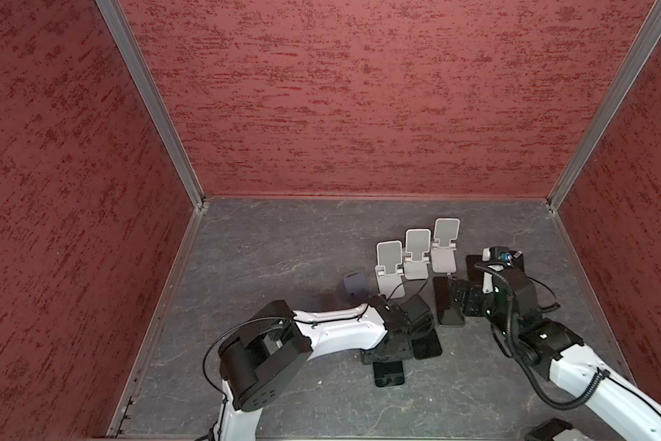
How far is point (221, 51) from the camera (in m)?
0.891
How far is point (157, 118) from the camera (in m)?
1.006
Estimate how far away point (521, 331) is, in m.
0.613
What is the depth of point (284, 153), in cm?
112.3
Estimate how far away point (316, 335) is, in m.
0.520
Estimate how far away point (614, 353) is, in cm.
96.0
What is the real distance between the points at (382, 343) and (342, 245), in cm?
51.2
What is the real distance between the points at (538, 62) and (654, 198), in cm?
41.8
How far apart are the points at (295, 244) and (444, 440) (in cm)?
64.1
